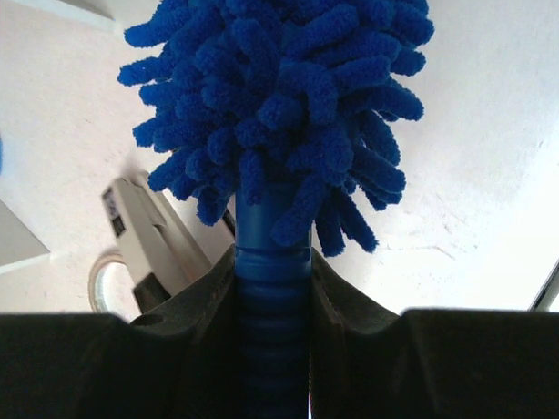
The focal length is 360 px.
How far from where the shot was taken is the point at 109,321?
34 millimetres

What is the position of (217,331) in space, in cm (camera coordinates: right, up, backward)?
(-1.3, -2.6, -7.5)

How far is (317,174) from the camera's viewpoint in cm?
10.3

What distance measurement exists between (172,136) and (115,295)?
285 mm

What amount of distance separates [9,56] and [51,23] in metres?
0.07

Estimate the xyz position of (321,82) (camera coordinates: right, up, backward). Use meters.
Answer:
(0.011, 0.033, -0.093)

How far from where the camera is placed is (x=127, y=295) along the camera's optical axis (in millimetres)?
328

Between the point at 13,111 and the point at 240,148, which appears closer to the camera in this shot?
the point at 240,148

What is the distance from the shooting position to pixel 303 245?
0.11 m

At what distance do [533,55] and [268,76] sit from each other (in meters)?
0.15

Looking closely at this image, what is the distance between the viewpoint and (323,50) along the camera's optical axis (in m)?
0.10

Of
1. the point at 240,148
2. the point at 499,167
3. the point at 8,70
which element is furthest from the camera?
the point at 8,70

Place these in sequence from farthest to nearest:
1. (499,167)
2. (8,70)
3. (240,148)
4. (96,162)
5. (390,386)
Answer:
(8,70) > (96,162) > (499,167) > (240,148) > (390,386)

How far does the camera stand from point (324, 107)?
9.3 centimetres

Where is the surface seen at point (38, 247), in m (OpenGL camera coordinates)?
(-0.256, -0.040, -0.374)

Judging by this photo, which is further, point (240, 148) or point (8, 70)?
point (8, 70)

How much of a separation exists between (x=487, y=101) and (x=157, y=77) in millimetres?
162

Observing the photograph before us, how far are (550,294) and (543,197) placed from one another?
2.01 inches

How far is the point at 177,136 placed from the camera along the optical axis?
102mm

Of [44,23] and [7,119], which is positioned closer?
[44,23]

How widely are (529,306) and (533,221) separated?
1.80 inches

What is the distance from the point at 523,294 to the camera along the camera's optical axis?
18.9 cm

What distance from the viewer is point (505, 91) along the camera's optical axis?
17.8cm
